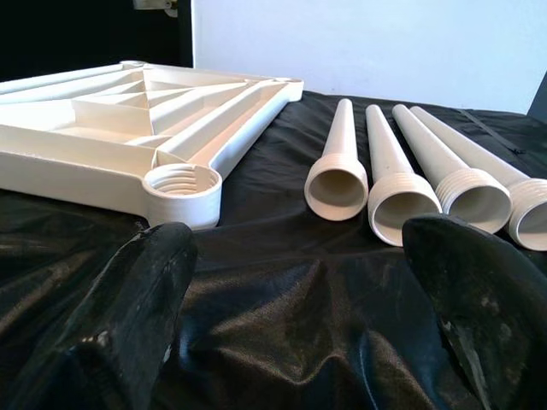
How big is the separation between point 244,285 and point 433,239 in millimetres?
106

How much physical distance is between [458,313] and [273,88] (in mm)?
597

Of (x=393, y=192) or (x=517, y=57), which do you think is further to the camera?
(x=517, y=57)

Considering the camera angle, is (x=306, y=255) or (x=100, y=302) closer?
(x=100, y=302)

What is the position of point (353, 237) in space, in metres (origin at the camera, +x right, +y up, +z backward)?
(0.052, -0.025, -0.226)

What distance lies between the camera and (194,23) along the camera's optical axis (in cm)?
81.2

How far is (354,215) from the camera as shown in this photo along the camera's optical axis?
24.5cm

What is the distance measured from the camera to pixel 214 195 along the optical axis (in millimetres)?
218

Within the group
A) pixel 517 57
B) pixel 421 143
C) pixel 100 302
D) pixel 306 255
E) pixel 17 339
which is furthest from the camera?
pixel 517 57

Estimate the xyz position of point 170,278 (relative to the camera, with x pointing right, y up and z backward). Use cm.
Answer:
(-2.3, -1.8, -7.7)

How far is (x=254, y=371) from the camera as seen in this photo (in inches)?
5.63

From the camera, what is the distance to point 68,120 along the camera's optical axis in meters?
0.370

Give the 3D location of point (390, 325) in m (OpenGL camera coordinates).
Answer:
(0.053, -0.058, -0.158)

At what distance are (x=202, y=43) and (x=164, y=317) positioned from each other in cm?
86.1

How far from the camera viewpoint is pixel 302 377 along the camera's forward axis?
0.458ft

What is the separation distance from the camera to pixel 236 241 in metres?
0.211

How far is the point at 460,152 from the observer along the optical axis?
13.86 inches

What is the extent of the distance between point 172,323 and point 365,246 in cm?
16.1

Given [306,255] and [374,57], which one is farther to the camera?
[374,57]

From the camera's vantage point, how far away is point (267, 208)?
0.843 ft

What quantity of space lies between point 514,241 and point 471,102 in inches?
25.50

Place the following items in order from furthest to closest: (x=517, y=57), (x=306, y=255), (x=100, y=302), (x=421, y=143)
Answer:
(x=517, y=57) > (x=421, y=143) > (x=306, y=255) > (x=100, y=302)
